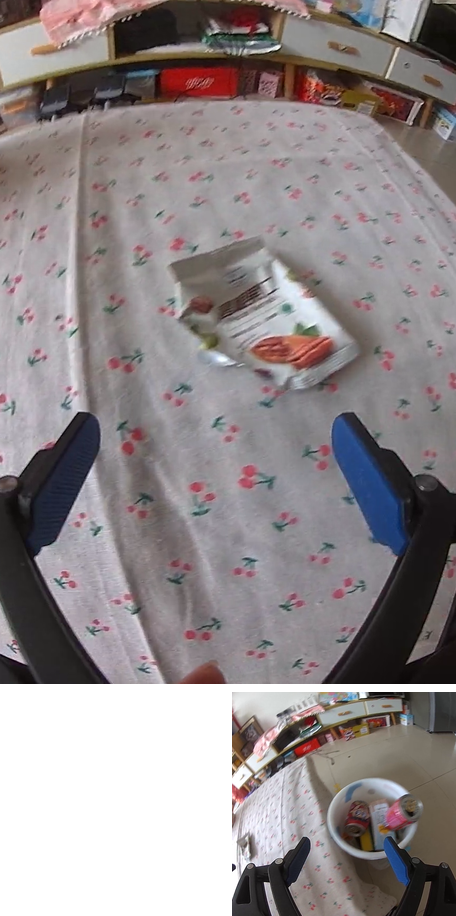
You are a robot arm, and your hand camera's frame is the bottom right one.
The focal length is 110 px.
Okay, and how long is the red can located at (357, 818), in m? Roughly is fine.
Approximately 0.09 m.
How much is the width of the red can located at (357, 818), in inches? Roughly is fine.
That'd be about 2 in.
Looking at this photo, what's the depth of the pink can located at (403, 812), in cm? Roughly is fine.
Roughly 16 cm.
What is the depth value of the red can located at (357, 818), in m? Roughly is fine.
Roughly 0.25 m from the viewpoint.
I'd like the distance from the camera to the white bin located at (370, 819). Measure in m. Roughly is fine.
0.26 m.
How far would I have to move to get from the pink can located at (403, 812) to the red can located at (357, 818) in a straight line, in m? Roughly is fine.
They're about 0.11 m apart.
